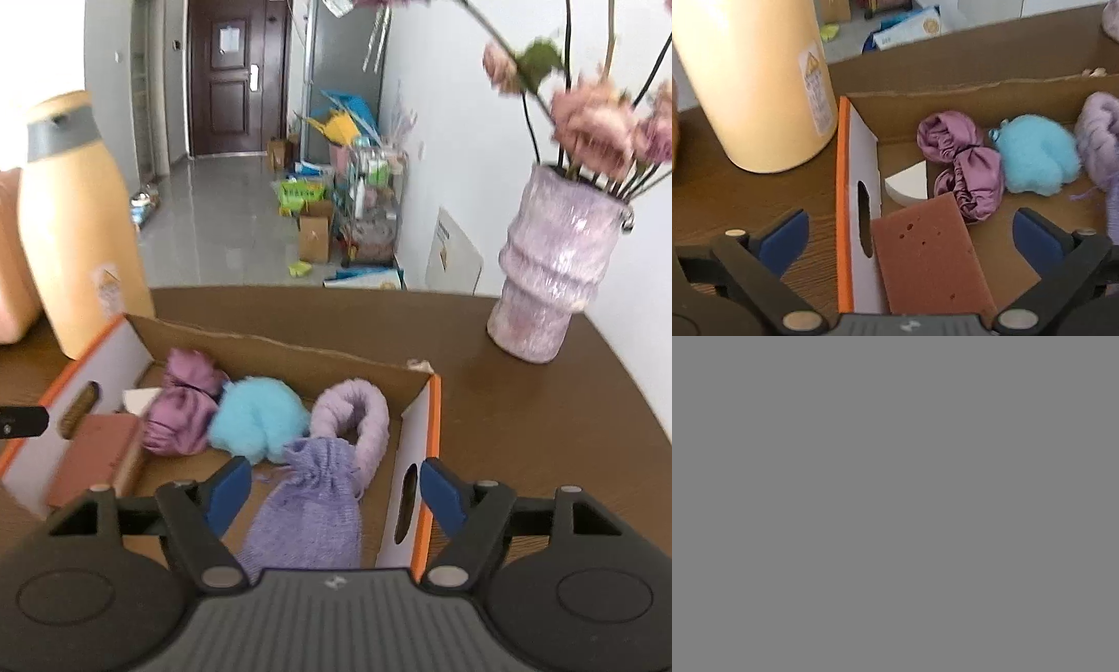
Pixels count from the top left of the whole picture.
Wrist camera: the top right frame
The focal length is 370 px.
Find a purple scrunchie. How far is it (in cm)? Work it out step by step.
Position in the image: (959, 162)
Opposite edges: (938, 172), (1000, 156)
Span in the image = sqrt((1000 - 938)^2 + (172 - 156)^2) = 64 px
Physical span: about 5.8 cm
Depth = focal length * physical span / span in the image = 370 * 5.8 / 64 = 33.5 cm
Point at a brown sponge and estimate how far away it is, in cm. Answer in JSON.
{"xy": [930, 261], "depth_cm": 25.5}
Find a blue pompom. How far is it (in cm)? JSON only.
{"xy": [1038, 157], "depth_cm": 32.5}
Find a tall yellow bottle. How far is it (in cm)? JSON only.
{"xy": [742, 13], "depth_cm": 25.4}
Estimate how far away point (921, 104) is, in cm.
35.2
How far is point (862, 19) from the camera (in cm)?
203.3
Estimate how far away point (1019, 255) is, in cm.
29.2
